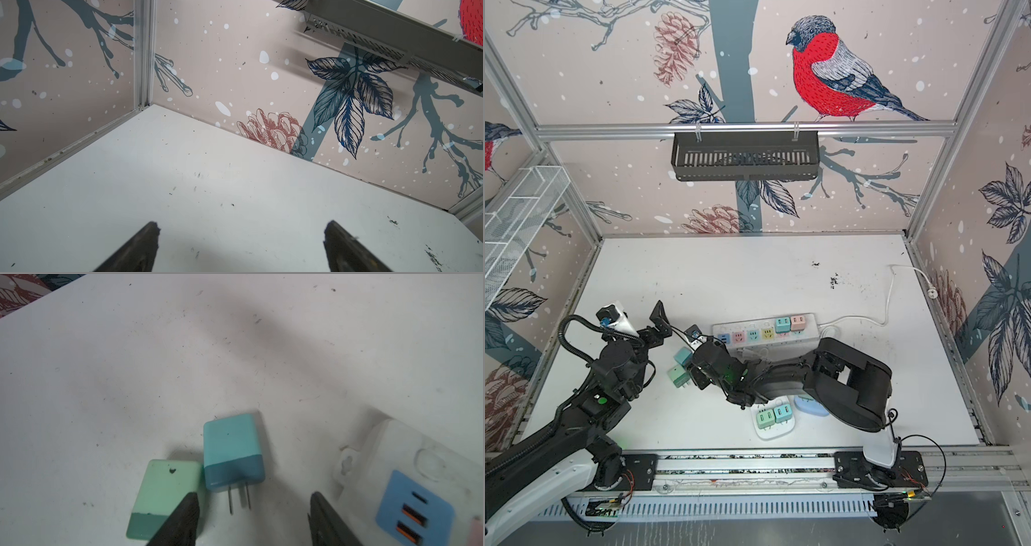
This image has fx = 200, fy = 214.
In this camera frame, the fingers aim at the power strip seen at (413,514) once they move down.
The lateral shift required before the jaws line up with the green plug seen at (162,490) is 5.8 centimeters to the left.
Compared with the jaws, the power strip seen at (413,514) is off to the right.
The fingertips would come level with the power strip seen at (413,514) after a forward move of 0.7 centimeters.
